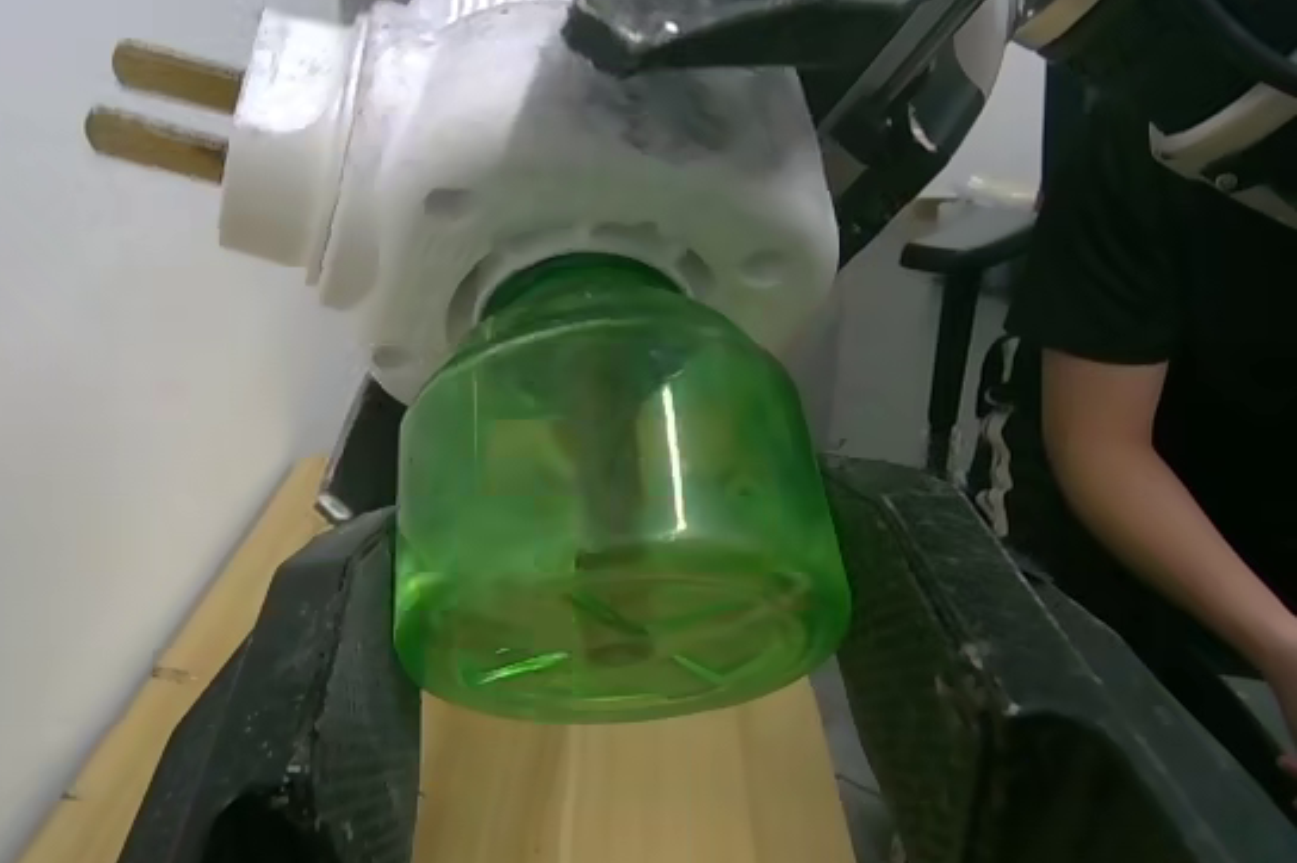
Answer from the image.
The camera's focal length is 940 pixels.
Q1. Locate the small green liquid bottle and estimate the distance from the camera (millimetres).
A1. (606, 518), 79 millimeters

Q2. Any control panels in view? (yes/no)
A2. No

